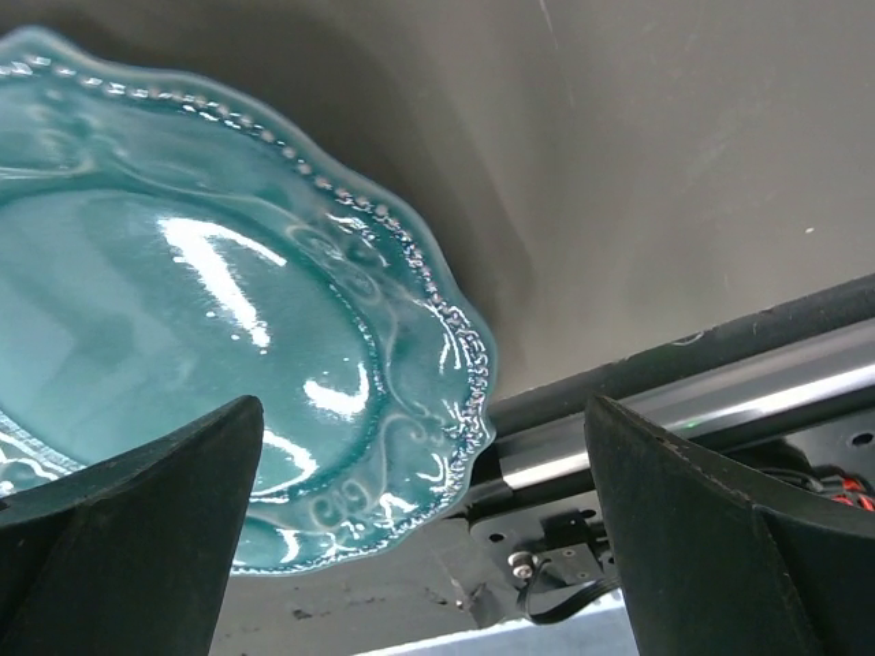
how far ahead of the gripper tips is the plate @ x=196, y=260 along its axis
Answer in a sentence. The fingertips would come level with the plate @ x=196, y=260 after a forward move of 0.030 metres.
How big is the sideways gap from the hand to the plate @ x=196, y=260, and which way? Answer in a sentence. The left/right gap between the gripper fingers and the plate @ x=196, y=260 measures 0.063 metres to the left.
